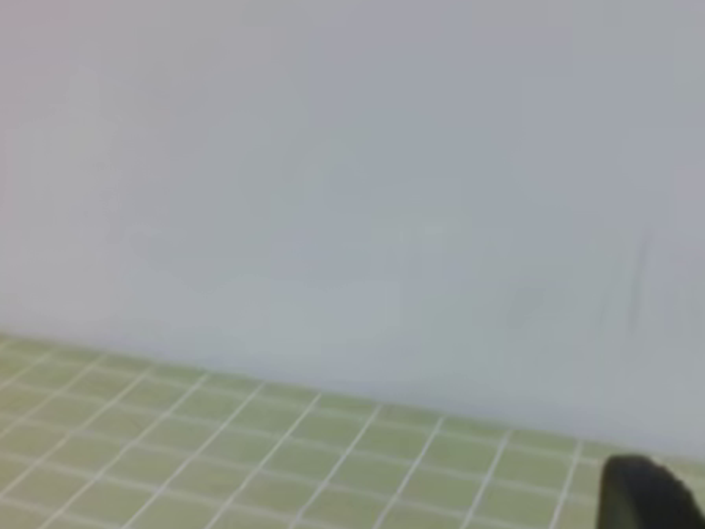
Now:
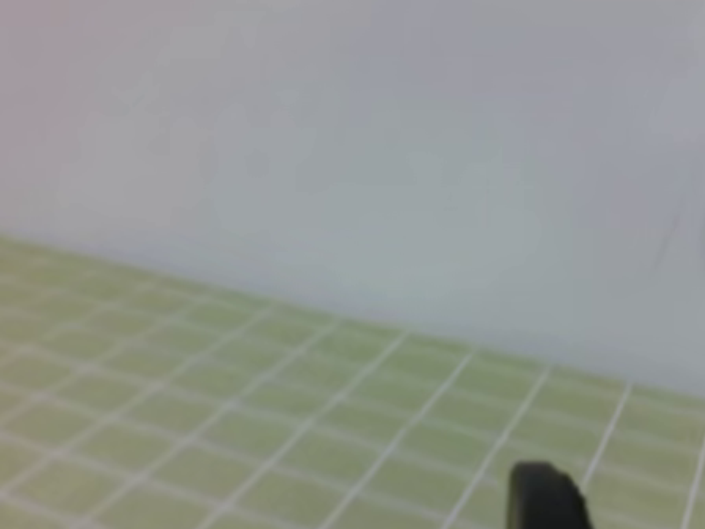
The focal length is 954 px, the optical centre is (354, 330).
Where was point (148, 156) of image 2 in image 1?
[133, 262]
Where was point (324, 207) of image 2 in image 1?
[297, 299]
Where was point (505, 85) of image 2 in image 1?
[445, 194]
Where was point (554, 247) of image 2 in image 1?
[503, 327]
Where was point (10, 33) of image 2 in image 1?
out of view
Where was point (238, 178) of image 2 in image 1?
[217, 278]
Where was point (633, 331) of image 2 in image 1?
[579, 395]
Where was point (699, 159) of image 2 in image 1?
[619, 250]
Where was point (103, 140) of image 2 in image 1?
[90, 249]
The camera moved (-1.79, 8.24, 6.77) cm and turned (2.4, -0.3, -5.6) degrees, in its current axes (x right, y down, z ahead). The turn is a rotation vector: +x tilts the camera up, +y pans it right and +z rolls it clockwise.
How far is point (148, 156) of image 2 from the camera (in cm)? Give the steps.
In image 1: (133, 262)
Lens distortion: small
With the camera's turn undone = (133, 262) rotated by (-2.4, 0.3, 5.6) degrees = (145, 281)
Disparity in y = 281 - 156 = 125 px
Pixels from centre = 281 - 330 = -49 px
Depth = (focal length × move down - pixels from centre × move ahead) / disparity = (954 × 8.24 - (-49) × 6.77) / 125 = (7860.96 - (-331.73)) / 125 = 8192.69 / 125 = 65.5 cm
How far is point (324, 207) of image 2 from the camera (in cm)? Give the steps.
In image 1: (297, 299)
Lens distortion: small
With the camera's turn undone = (297, 299) rotated by (-2.4, 0.3, 5.6) degrees = (303, 334)
Disparity in y = 334 - 207 = 127 px
Pixels from centre = 334 - 330 = 4 px
Depth = (focal length × move down - pixels from centre × move ahead) / disparity = (954 × 8.24 - 4 × 6.77) / 127 = (7860.96 - 27.08) / 127 = 7833.88 / 127 = 61.7 cm
